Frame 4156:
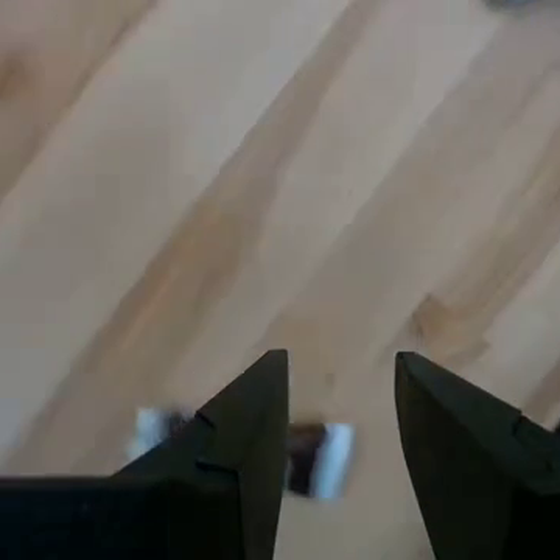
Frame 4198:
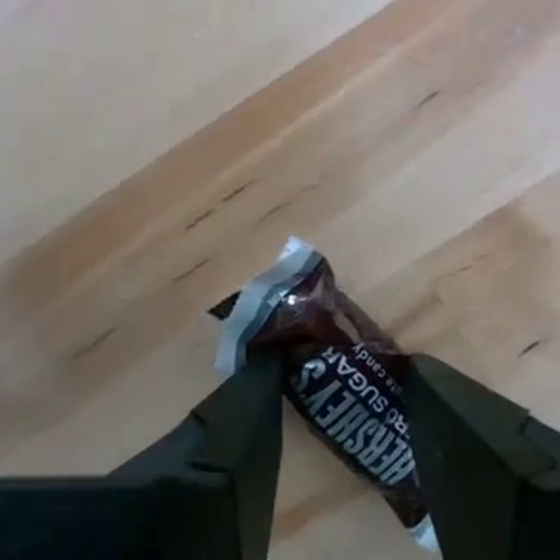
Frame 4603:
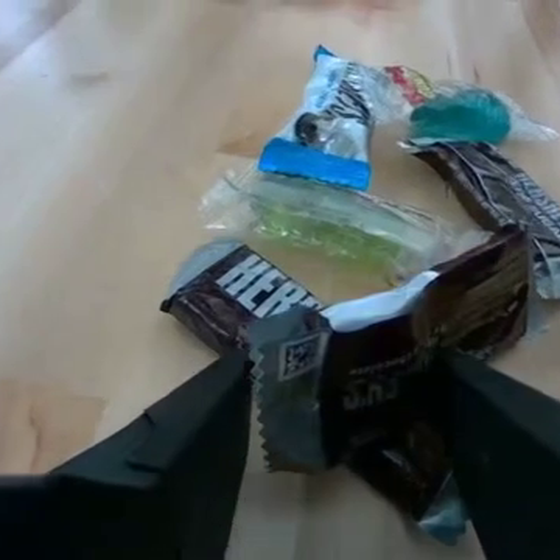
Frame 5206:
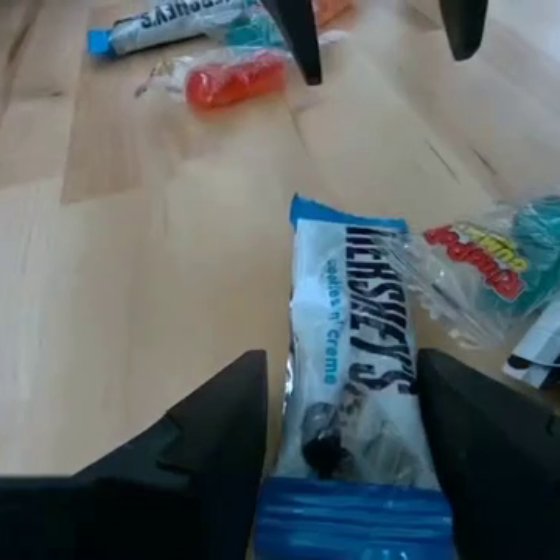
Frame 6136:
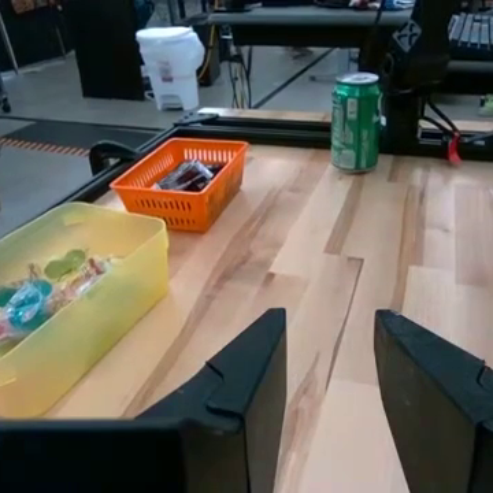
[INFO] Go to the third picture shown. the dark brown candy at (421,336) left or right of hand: right
